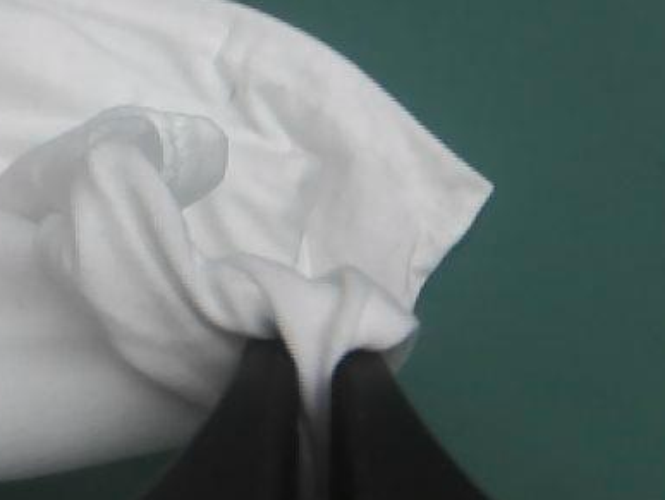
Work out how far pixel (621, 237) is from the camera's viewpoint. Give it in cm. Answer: 31 cm.
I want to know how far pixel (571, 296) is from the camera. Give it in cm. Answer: 30 cm.
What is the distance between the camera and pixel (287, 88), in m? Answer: 0.30 m.
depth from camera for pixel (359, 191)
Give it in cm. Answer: 29 cm.
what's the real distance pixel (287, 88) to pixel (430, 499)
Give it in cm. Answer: 23 cm.
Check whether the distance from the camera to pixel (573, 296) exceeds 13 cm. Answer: Yes.
